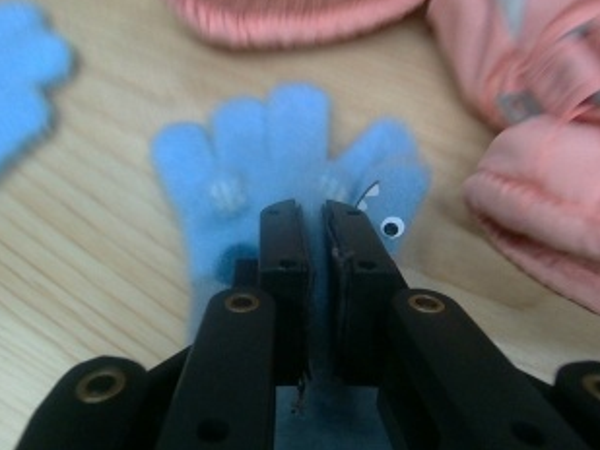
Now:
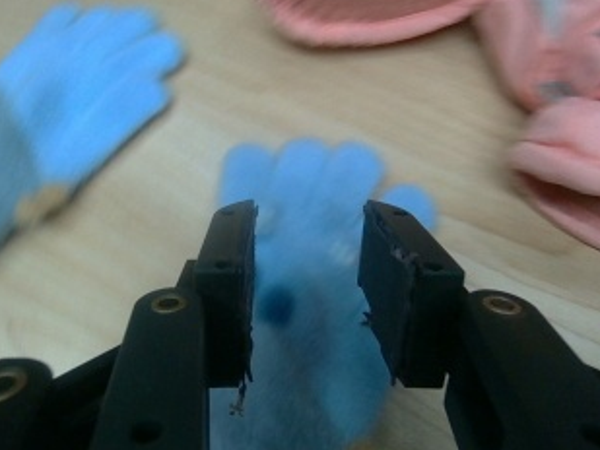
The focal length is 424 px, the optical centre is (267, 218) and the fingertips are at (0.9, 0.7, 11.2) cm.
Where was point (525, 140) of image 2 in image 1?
[481, 170]
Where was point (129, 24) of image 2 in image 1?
[10, 19]
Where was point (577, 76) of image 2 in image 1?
[544, 88]
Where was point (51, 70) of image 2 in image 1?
out of view
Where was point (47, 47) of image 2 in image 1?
out of view
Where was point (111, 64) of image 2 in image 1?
out of view
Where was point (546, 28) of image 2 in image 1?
[506, 20]
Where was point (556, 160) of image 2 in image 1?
[517, 201]
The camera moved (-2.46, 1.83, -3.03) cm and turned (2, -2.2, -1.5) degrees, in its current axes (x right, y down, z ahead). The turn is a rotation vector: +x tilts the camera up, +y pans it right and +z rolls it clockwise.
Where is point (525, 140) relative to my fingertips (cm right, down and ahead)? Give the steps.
In image 1: (481, 170)
Lens distortion: small
With the camera's turn undone = (481, 170) rotated by (-2, 2.2, 1.5) degrees = (502, 190)
Disparity in y = 190 - 140 = 50 px
Pixels from centre = 190 - 218 = -28 px
Depth = (focal length * move down - pixels from centre * move ahead) / disparity = (424 * 1.83 - (-28) * (-3.03)) / 50 = (775.92 - 84.84) / 50 = 691.08 / 50 = 13.8 cm
Right of the camera = (x - centre x) * depth / focal length = (525 - 267) * 13.8 / 424 = 8.4 cm
Down from the camera = (y - centre y) * depth / focal length = (140 - 218) * 13.8 / 424 = -2.5 cm
From the fingertips = (right, down, depth) - fingertips = (8.4, -2.5, 13.8) - (0.9, 0.7, 11.2) = (7.5, -3.2, 2.6) cm
Between the fingers? no
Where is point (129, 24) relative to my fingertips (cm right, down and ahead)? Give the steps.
In image 1: (10, 19)
Lens distortion: small
With the camera's turn undone = (10, 19) rotated by (-2, 2.2, 1.5) degrees = (40, 35)
Disparity in x = 40 - 129 = -89 px
Pixels from centre = 40 - 267 = -227 px
Depth = (focal length * move right - pixels from centre * move ahead) / disparity = (424 * (-2.46) - (-227) * (-3.03)) / (-89) = (-1043.04 - 687.81) / (-89) = -1730.85 / (-89) = 19.4 cm
Right of the camera: about -6.4 cm
Down from the camera: about -9.0 cm
From the fingertips = (right, down, depth) - fingertips = (-6.4, -9.0, 19.4) - (0.9, 0.7, 11.2) = (-7.3, -9.7, 8.2) cm
Between the fingers? no
